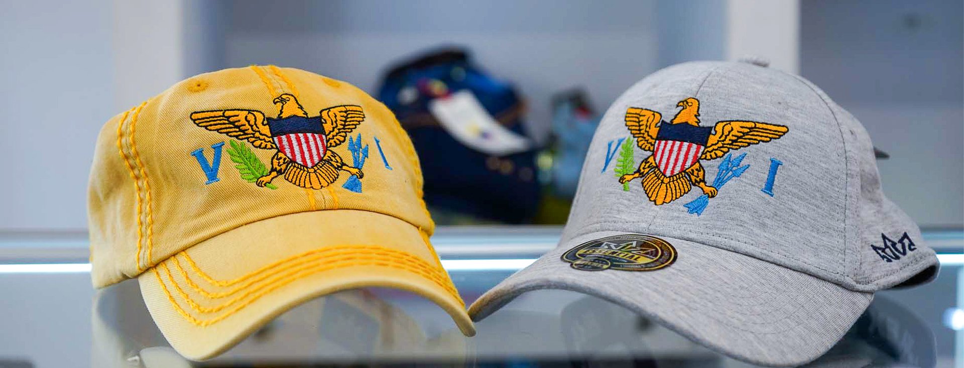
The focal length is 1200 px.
From the lens, the spot at pixel (x=952, y=112) is about 136.6cm away.
The yellow baseball cap at pixel (x=259, y=204) and the cap brim at pixel (x=288, y=273) sit about 6.8cm from each other.
The yellow baseball cap at pixel (x=259, y=204) appears at a camera distance of 64.5cm.
Comparing how far the cap brim at pixel (x=288, y=273) and the price tag at pixel (x=475, y=124) are from the camera, the nearer is the cap brim.
Comparing the spot at pixel (x=585, y=27) with the spot at pixel (x=745, y=309), the nearer to the camera is the spot at pixel (x=745, y=309).
The camera is separated from the spot at pixel (x=778, y=293) by 62.4cm.
